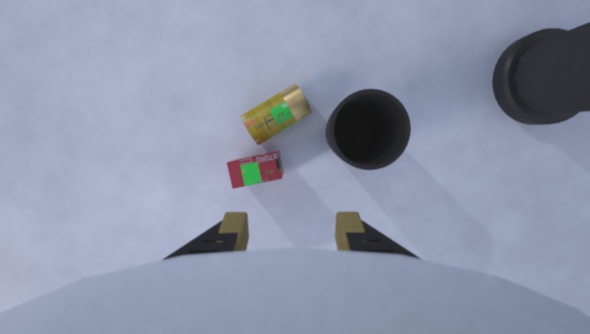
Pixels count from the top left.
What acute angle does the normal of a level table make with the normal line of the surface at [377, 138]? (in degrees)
86 degrees.
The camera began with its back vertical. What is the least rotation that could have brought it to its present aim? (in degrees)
85 degrees.
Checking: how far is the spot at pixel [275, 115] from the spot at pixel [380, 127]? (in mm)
98 mm.
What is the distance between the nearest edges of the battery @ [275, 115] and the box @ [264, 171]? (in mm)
9 mm.
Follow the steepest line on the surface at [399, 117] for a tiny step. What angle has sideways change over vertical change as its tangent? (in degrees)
1 degree.
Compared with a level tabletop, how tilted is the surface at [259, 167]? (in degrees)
0 degrees.
